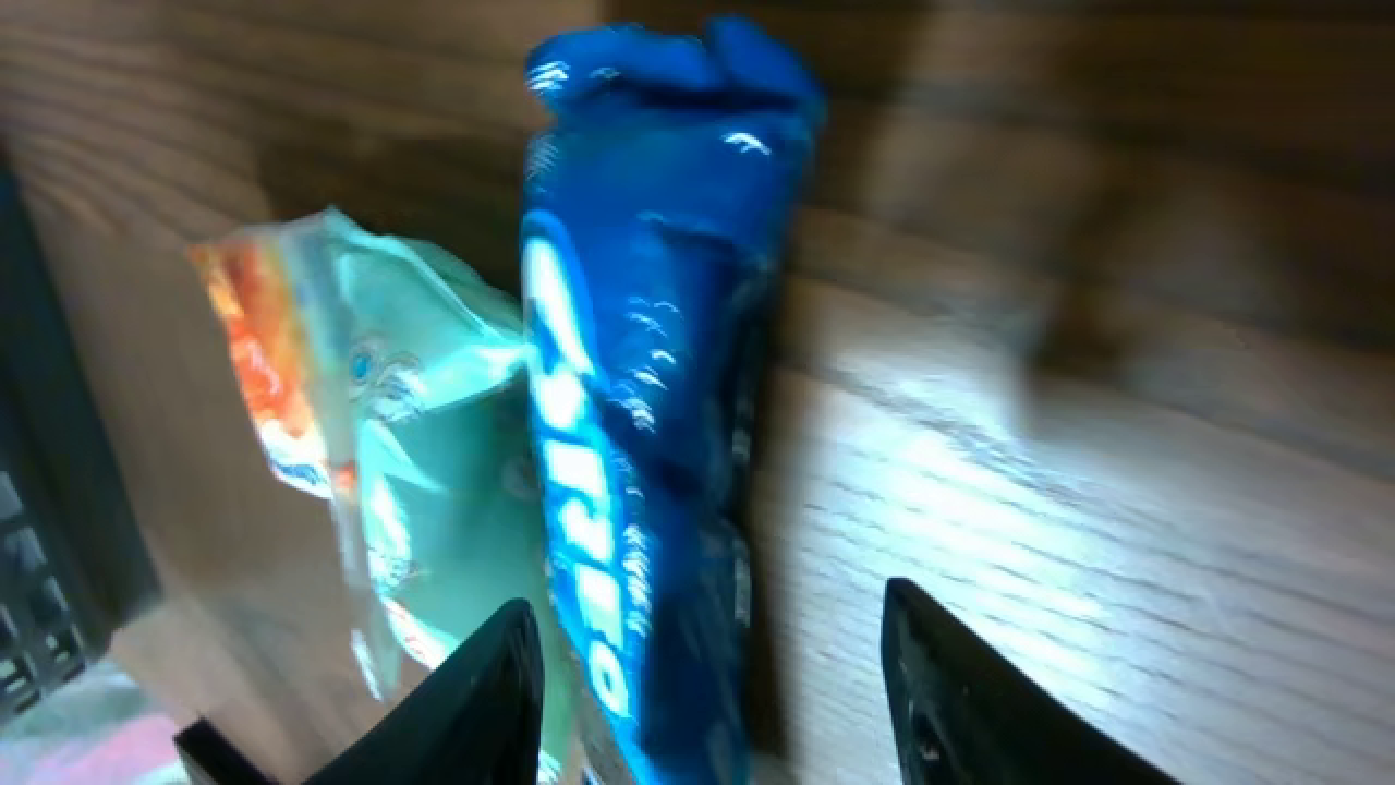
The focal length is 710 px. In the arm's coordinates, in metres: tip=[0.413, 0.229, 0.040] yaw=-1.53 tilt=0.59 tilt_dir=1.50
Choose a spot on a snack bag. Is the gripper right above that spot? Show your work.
Snack bag: at (670, 153)
Spot straight below the gripper: (842, 492)
Offset right in the image ~ -0.016 m
Offset up in the image ~ 0.062 m
Image right, in the arm's axes = (cos(yaw), sin(yaw)) = (cos(-1.53), sin(-1.53)) = (0.041, -0.999)
Image up, in the arm's axes = (-sin(yaw), cos(yaw)) = (0.999, 0.041)
Move = offset right * image right + offset up * image up = -0.016 * (0.041, -0.999) + 0.062 * (0.999, 0.041) = (0.061, 0.019) m
Goal = tip + move = (0.413, 0.229) + (0.061, 0.019) = (0.474, 0.248) m
Distance to move = sqrt(0.061**2 + 0.019**2) = 0.064 m
Lined up (within 0.02 m)? 0.064 >= 0.02, so no
